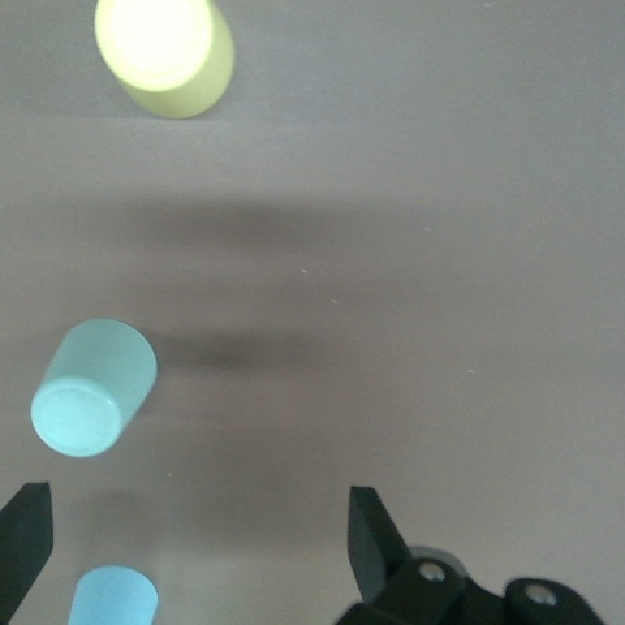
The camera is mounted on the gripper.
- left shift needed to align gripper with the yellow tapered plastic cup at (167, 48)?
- yes
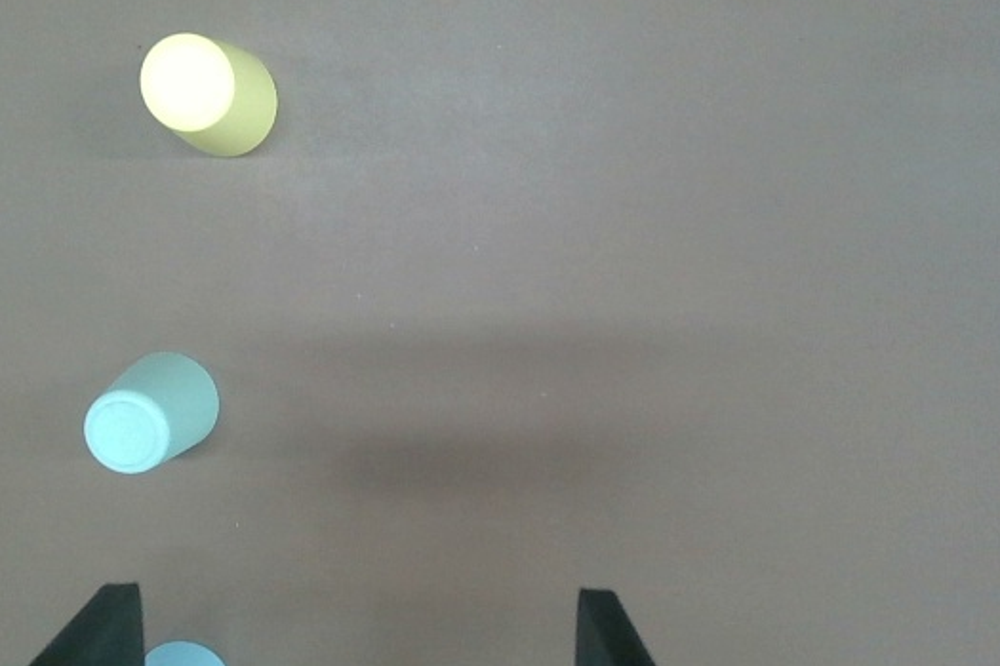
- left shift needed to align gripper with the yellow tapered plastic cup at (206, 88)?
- yes
